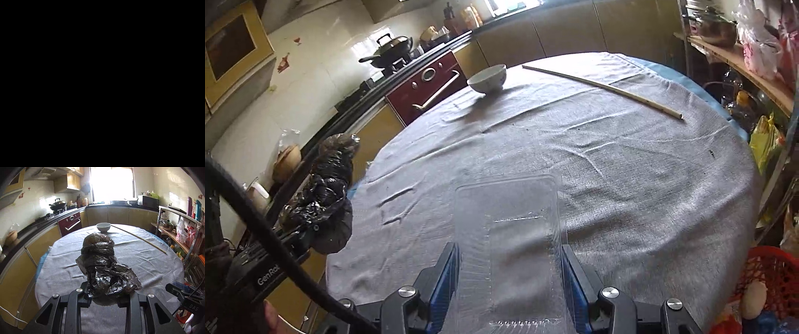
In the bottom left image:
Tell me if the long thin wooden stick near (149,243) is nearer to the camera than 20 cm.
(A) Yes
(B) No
(B) No
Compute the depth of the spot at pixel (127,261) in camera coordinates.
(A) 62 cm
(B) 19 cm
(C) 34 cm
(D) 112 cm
(C) 34 cm
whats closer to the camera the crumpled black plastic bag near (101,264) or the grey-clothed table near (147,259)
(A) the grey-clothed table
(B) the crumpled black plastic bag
(B) the crumpled black plastic bag
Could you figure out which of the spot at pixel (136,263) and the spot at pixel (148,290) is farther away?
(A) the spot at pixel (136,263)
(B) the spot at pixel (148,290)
(A) the spot at pixel (136,263)
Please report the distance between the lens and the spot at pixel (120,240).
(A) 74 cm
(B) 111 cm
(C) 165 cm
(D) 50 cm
(D) 50 cm
